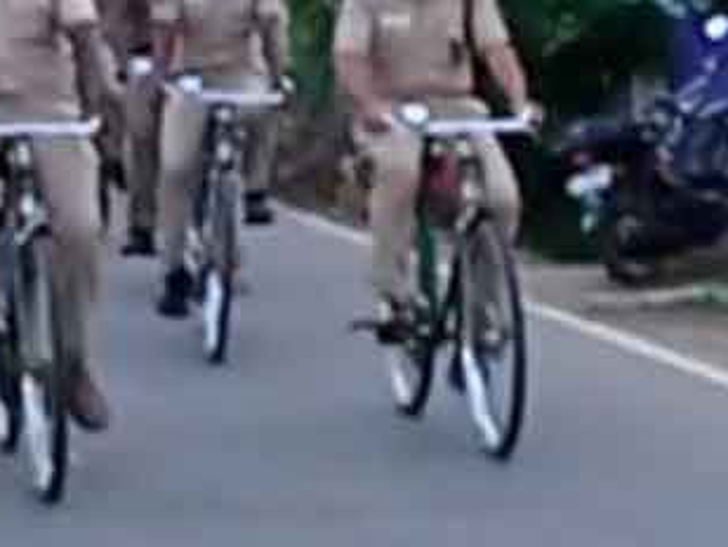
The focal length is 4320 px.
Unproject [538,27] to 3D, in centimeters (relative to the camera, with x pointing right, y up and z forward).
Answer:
(106, 149, 2618)

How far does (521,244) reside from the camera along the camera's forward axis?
83.7 ft

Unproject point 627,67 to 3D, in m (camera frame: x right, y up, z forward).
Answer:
(1.63, 1.28, 26.74)

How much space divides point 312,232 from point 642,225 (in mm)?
4731

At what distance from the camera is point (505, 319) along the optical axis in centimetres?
1448

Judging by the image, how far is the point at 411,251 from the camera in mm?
15356

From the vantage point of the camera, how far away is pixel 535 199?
26.1 meters

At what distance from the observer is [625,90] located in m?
26.8

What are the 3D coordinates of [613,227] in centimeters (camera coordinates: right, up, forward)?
(130, 24, 2249)

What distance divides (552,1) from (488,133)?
1153 centimetres

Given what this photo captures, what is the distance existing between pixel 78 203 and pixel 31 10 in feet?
3.04

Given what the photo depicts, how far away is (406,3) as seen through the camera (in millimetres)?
15456

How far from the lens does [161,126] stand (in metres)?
20.4

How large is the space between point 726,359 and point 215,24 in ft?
11.2

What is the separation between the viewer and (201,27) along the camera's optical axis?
2044 cm

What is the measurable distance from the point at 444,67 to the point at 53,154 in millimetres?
1994

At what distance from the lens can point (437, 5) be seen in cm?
1544

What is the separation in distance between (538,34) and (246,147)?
599 centimetres
